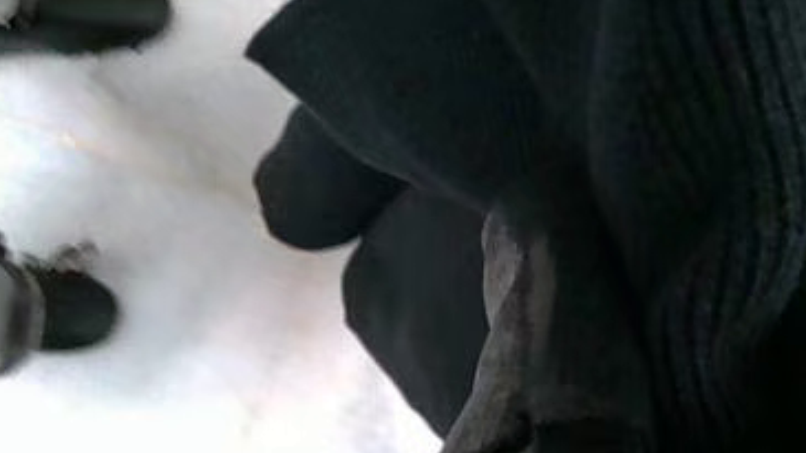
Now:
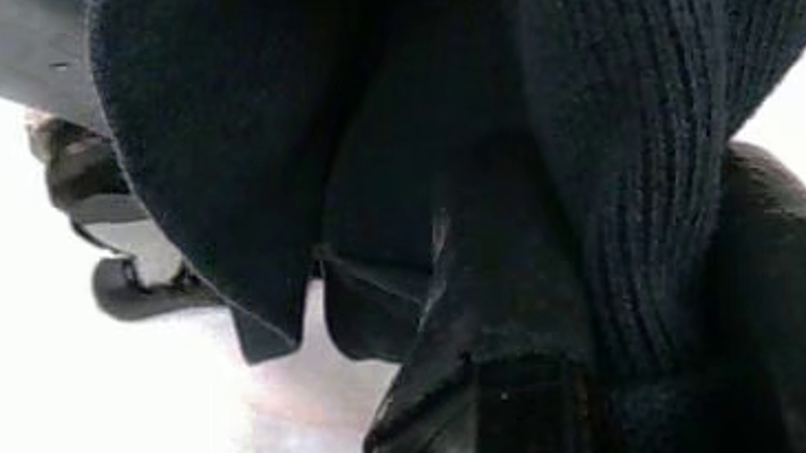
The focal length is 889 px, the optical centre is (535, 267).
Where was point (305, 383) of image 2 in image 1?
[149, 136]
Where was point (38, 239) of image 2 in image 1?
out of view
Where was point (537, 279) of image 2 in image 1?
on the gripper
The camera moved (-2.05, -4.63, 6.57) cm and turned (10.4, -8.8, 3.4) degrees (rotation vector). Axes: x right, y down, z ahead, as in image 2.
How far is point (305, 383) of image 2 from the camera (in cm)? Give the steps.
Match in image 1: (149, 136)
Lens distortion: small
Without the rotation = (149, 136) rotated by (-10.4, 8.8, -3.4) degrees = (303, 319)
Shift in y = 319 - 383 = -64 px
Pixels from centre = 319 - 267 = 52 px
Depth = (focal length · move down - pixels from centre · move ahead) / shift = (889 · (-4.63) - 52 · 6.57) / (-64) = (-4116.07 - 341.64) / (-64) = -4457.71 / (-64) = 69.7 cm
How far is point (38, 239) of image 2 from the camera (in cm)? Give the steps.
Match in image 1: out of view, so can't triangulate
Estimated depth ≈ 69.2 cm
